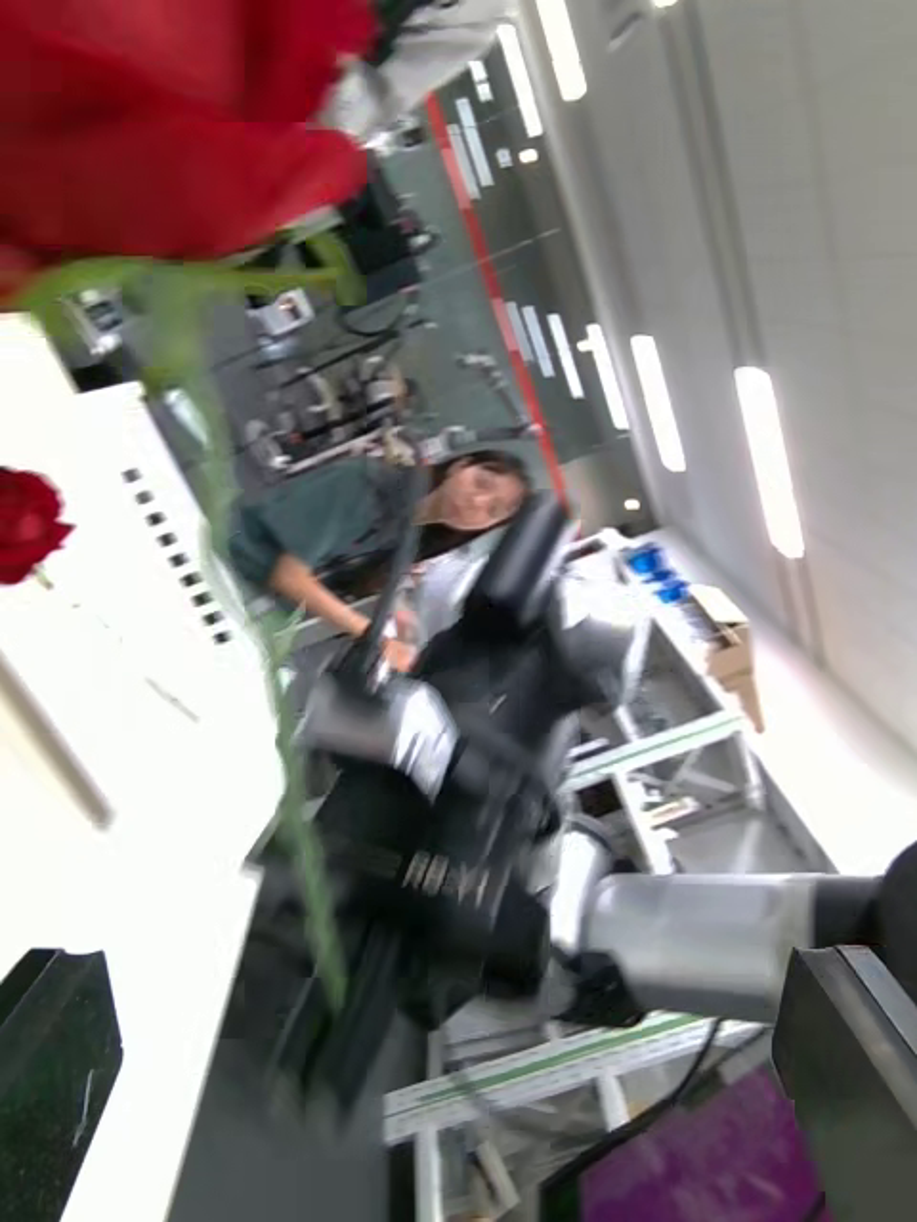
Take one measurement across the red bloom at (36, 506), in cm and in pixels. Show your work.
Physical size ~ 7.3 cm
Edges: (36, 474), (36, 566)
Size in pixels = 566 - 474 = 92 px
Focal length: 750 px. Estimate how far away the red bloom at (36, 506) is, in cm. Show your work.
Distance from the camera = focal length * physical size / size in pixels = 750 * 7.3 / 92 = 59.5 cm
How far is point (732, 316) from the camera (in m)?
4.353
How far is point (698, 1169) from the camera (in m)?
1.384
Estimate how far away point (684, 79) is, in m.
3.956
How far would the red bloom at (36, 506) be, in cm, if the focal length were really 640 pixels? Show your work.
Distance from the camera = focal length * physical size / size in pixels = 640 * 7.3 / 92 = 50.8 cm
